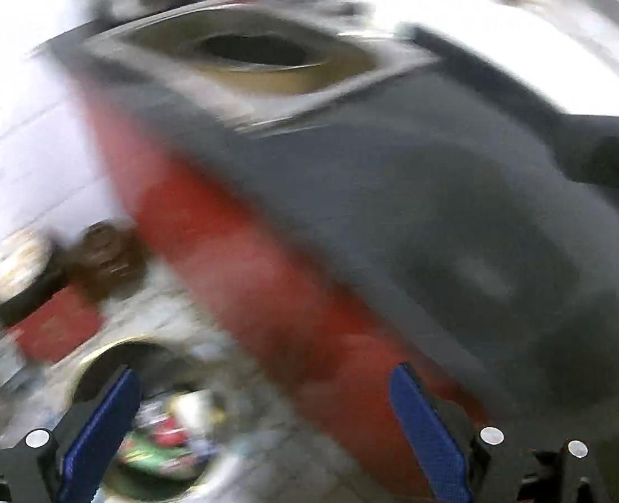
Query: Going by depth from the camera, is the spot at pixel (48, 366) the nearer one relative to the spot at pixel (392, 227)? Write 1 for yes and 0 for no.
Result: 0
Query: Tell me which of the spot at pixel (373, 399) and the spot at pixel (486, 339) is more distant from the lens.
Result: spot at pixel (373, 399)
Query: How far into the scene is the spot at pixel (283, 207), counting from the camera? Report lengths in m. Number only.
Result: 0.254
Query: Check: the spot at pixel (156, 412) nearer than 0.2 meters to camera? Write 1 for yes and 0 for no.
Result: 0
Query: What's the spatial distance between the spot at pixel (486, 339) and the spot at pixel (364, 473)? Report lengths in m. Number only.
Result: 0.773
